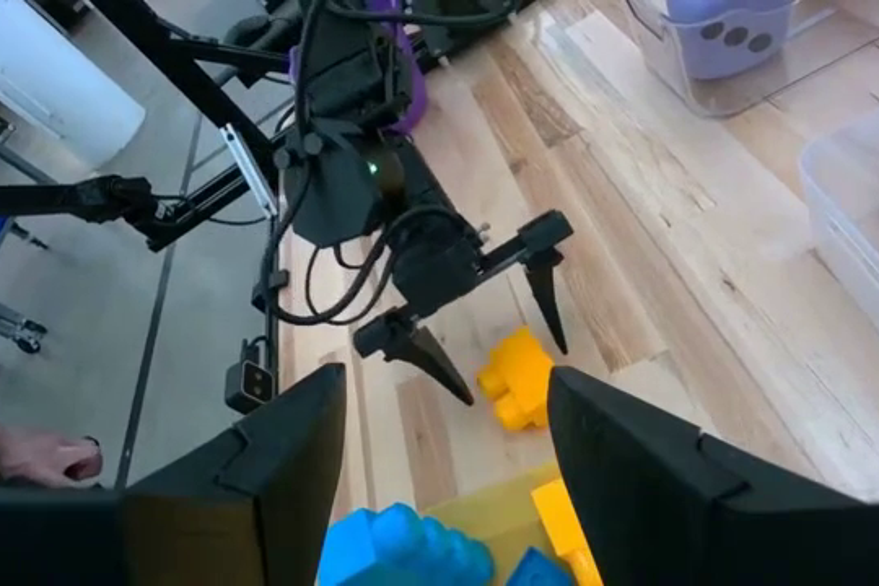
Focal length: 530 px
Q: A stop to keep the orange block at 552,502 from being dragged toward the gripper should go on which side of the orange block at 552,502, right or left, in the camera's view?
A: left
Q: From the camera's view, which way would the orange block at 552,502 have to be slid to move it toward the gripper, right or left?
A: left
